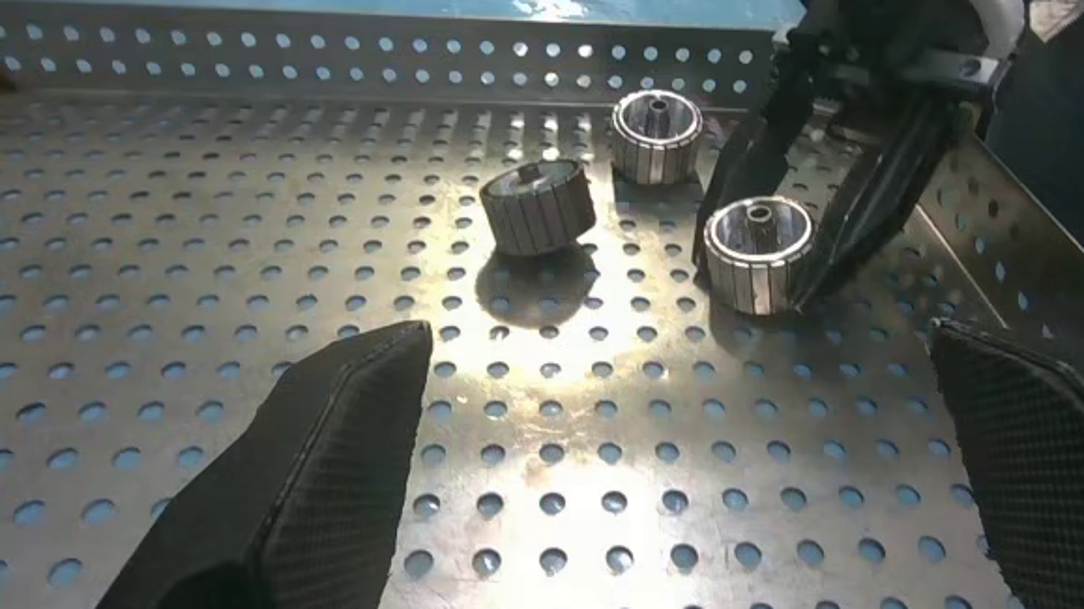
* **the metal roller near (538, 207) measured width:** 3.5 cm.
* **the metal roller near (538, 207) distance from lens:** 24.1 cm.
